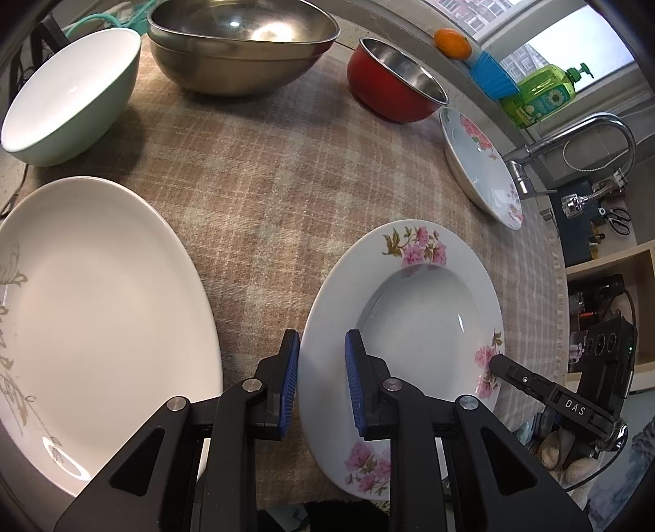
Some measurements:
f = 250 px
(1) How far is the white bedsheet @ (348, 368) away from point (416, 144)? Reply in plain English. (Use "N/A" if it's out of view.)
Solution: N/A
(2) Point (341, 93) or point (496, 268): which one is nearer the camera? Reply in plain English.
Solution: It's point (341, 93).
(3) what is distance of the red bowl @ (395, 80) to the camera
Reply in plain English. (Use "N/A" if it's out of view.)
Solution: About 6.3 inches.
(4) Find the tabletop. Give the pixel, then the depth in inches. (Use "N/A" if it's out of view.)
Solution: (262, 184), 5.9 inches
